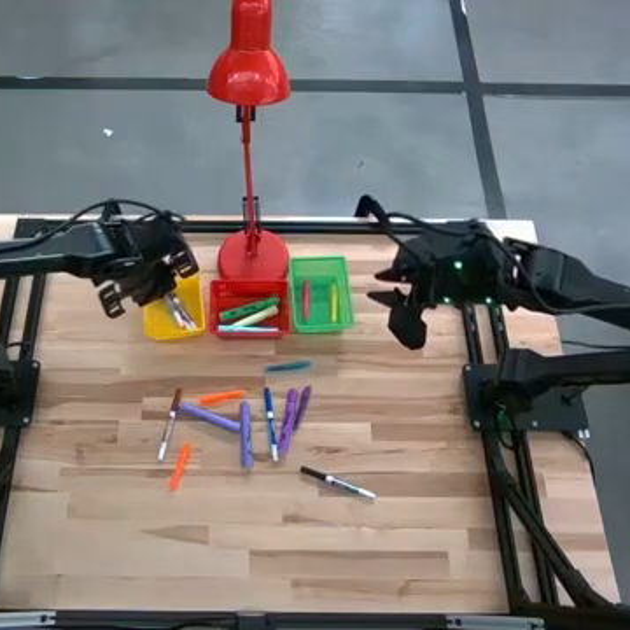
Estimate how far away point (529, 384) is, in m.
0.885
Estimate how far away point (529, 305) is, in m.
0.677
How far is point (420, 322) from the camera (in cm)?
78.8
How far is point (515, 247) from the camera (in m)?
0.693
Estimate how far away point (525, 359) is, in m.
0.892
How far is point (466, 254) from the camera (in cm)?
66.7
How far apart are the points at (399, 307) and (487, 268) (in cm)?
12.9
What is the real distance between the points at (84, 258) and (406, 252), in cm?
43.7
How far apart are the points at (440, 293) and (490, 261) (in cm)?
9.5
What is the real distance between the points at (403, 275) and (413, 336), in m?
0.092
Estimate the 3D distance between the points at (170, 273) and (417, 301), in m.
0.408
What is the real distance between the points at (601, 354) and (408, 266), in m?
0.339
